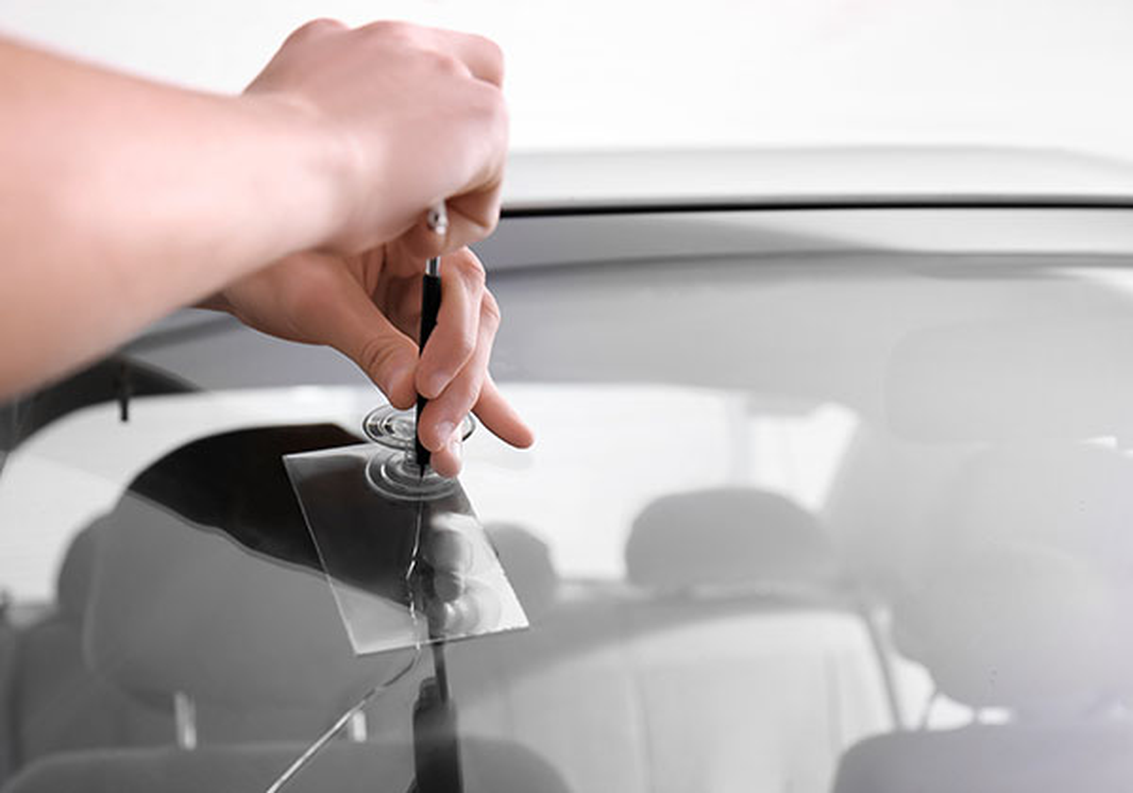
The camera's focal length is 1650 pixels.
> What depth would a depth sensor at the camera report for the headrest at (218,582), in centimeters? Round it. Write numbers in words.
one hundred thirty-eight centimetres
